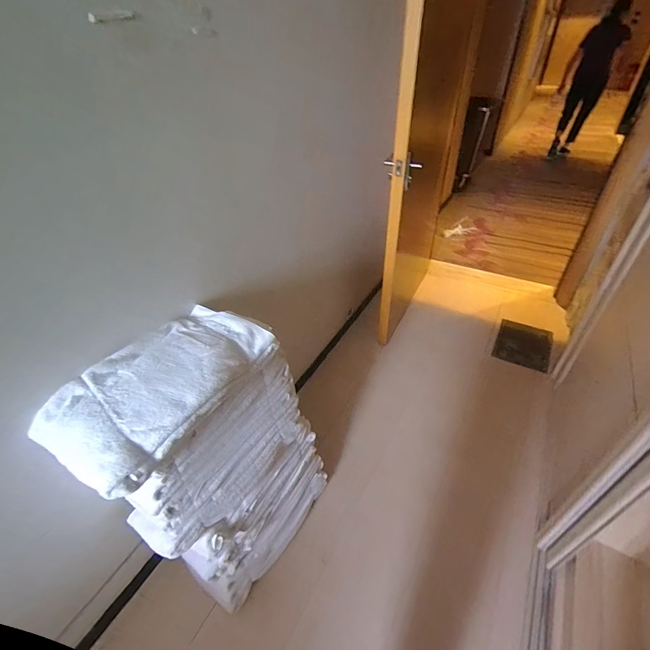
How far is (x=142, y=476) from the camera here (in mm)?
699

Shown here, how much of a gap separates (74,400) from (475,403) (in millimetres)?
1640

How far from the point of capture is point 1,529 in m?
0.773

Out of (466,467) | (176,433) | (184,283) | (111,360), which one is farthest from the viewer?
(466,467)

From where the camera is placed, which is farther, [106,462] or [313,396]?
[313,396]

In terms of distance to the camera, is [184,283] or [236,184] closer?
[184,283]

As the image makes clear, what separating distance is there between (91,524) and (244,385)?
2.006ft

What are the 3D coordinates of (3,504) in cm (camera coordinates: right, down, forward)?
(-68.4, 38.1, 74.6)

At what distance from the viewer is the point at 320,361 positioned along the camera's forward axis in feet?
6.403

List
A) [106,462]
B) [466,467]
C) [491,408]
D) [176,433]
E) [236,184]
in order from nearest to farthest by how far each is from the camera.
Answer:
[106,462] < [176,433] < [236,184] < [466,467] < [491,408]

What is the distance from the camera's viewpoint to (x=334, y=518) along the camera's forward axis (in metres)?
1.329

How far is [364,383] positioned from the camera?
189.6 centimetres

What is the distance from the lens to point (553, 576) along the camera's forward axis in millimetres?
1179

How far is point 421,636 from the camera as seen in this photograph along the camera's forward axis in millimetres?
1074

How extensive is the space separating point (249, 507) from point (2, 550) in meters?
0.569

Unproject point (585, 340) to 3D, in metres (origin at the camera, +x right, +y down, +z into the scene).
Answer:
(1.137, 0.066, 1.532)

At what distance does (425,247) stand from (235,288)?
5.192ft

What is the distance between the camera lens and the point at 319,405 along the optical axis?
170.7 centimetres

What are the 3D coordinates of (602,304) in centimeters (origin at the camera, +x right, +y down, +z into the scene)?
(114.4, -8.5, 144.5)

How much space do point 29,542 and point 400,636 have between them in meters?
1.062

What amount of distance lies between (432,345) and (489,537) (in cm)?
107.0

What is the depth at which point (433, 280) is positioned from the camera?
9.299ft

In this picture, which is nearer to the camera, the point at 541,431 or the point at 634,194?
the point at 541,431
